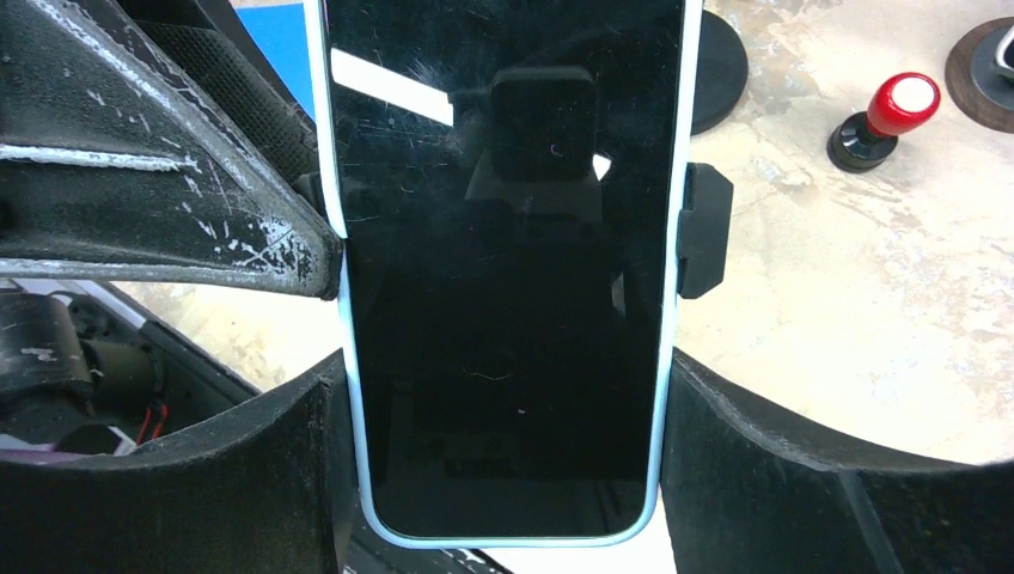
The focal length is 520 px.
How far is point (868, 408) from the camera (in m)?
0.357
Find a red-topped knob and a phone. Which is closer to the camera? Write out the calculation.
Red-topped knob: pixel (906, 98), depth: about 32.0 cm
Phone: pixel (501, 107), depth: about 10.2 cm
Compare the depths: 10.2 < 32.0
Closer to the camera: phone
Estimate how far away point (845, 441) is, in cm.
7.7
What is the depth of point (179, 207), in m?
0.100
